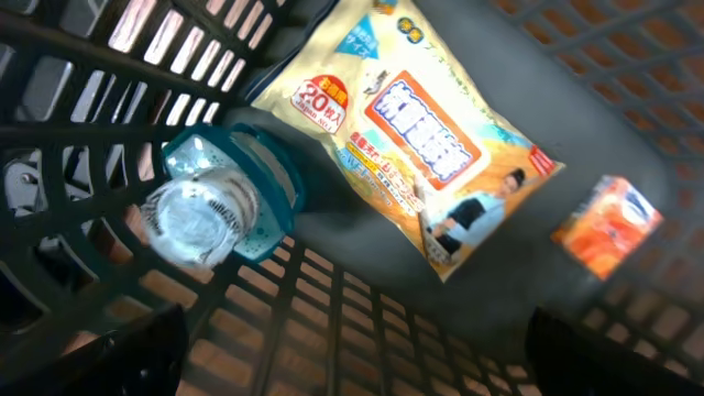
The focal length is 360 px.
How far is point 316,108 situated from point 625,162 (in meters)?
0.25

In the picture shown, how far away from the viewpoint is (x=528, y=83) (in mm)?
274

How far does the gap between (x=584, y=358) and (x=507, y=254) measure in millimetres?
244

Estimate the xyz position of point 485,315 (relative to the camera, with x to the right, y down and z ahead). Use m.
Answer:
(0.114, 0.102, 0.310)

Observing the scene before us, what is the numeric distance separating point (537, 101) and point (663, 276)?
0.545 feet

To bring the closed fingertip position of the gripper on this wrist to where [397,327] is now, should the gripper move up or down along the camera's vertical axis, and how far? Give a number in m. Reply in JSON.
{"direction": "down", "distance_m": 0.058}

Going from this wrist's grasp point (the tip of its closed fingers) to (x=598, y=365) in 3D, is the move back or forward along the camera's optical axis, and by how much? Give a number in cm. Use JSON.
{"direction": "back", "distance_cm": 2.7}

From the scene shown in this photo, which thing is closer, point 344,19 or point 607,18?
point 607,18

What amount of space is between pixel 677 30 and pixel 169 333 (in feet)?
0.87

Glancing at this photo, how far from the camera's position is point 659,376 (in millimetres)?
59

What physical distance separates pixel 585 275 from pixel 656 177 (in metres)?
0.10

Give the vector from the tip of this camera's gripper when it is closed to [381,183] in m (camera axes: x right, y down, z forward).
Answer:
(0.021, -0.045, 0.173)

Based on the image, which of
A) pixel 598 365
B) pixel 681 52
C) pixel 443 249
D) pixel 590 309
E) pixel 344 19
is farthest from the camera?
pixel 590 309

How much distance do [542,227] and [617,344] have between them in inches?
9.83

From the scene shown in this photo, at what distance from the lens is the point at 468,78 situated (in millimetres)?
255

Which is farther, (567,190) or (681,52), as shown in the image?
(567,190)

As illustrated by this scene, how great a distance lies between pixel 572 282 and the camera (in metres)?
0.31

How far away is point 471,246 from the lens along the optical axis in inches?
10.85

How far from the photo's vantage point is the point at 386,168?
0.27 metres

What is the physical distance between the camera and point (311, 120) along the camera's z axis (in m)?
0.26

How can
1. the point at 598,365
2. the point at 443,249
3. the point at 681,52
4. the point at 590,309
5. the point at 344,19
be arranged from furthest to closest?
the point at 590,309, the point at 443,249, the point at 344,19, the point at 681,52, the point at 598,365

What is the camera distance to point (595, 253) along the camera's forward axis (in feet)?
0.96

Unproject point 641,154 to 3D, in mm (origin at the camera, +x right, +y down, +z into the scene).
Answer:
(234, -36, 288)

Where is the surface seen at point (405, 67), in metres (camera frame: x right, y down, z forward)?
(0.036, -0.092, 0.252)

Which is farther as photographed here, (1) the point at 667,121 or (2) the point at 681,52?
(1) the point at 667,121

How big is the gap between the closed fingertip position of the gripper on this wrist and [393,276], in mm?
210

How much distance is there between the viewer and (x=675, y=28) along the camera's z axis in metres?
0.18
